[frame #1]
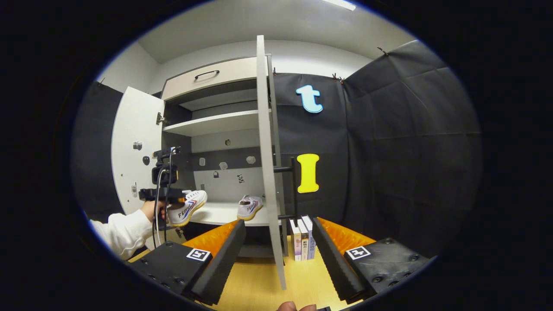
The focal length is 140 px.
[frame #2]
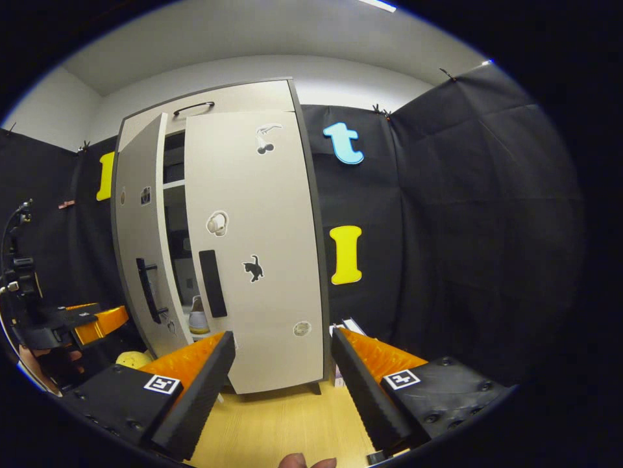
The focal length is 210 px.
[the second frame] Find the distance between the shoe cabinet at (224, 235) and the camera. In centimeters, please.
36.7 cm
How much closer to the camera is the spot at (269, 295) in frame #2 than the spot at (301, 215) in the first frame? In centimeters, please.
61.2 cm
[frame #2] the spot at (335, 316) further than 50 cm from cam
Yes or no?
yes
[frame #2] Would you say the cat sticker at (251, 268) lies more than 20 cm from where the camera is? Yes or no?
yes
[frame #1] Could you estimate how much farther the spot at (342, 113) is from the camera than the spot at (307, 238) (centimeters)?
50.0 cm
